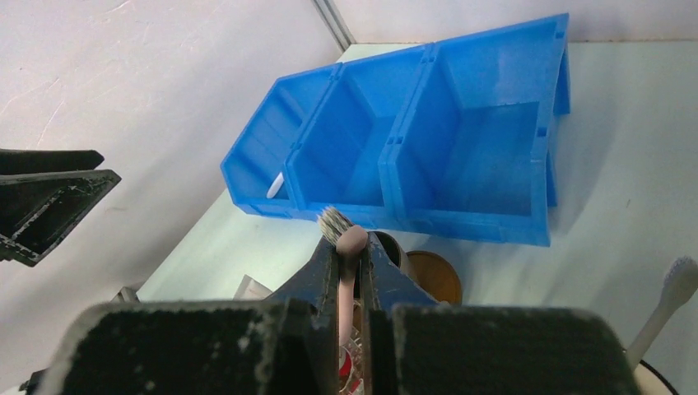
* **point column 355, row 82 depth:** 22 in.
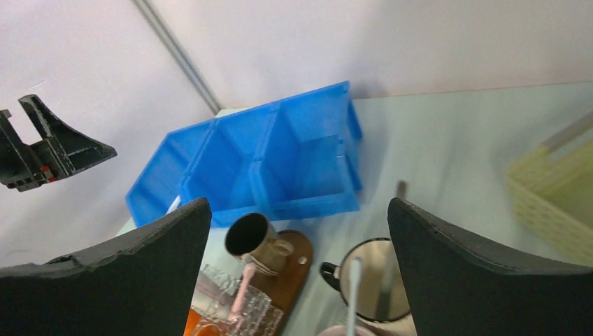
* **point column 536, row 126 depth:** 18 in.
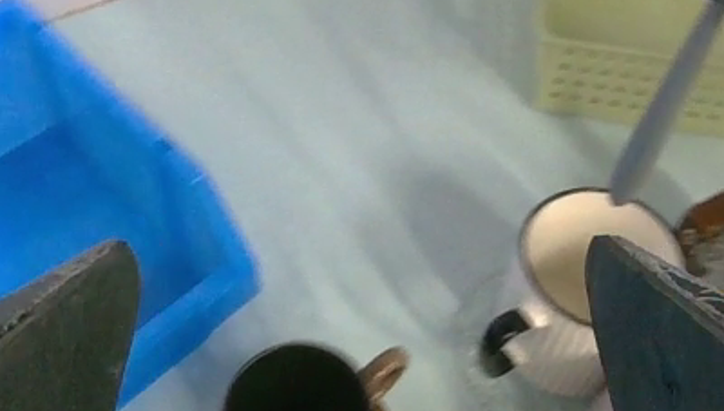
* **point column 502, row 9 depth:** 27 in.
